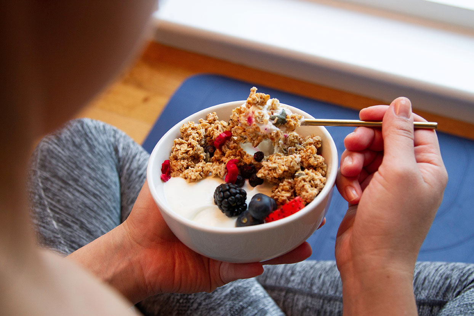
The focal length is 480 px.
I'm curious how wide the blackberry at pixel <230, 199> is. 2.0 centimetres
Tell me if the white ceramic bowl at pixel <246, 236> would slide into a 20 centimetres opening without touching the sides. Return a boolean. True
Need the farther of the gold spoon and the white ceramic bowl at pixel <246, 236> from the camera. The gold spoon
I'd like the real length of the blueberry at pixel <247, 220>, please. 1.8 centimetres
